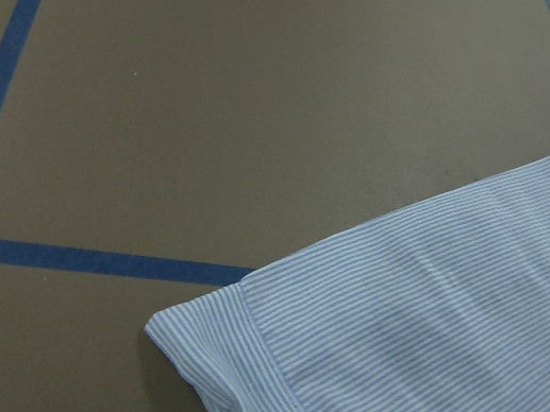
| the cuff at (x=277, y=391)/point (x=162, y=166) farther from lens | point (x=162, y=166) |
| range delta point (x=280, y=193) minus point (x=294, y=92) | -4.1 centimetres |
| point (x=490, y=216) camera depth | 27.7 centimetres |
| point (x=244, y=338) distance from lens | 19.5 centimetres |
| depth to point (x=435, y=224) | 26.1 centimetres |
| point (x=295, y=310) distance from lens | 20.8 centimetres |
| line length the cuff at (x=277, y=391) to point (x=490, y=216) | 16.6 centimetres |
